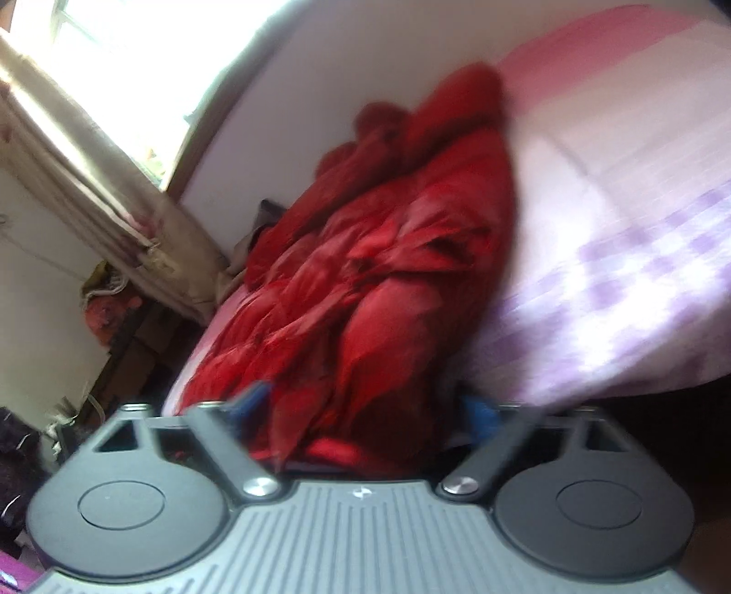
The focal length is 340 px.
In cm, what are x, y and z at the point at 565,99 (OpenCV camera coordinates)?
(19.0, -18.9, 23.1)

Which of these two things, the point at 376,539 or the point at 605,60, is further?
the point at 605,60

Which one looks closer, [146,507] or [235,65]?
[146,507]

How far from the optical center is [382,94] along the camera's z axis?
0.58 metres

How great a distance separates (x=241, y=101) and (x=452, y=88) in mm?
552

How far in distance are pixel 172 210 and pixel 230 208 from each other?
0.23 meters

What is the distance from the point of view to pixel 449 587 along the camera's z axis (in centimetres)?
3.2

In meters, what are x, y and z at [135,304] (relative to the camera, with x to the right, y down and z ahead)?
(-0.912, 0.004, 1.153)

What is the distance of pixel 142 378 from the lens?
108.2 cm

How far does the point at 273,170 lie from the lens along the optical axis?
787 mm

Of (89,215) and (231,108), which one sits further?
(89,215)

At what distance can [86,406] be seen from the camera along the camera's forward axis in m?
0.92

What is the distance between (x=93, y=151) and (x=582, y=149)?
4.118 ft

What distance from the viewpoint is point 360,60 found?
1.743 feet

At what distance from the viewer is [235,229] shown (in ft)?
3.23

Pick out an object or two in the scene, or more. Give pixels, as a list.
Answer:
- window (114, 55)

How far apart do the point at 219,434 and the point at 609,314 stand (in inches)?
5.09

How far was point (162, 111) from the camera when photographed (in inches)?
31.20
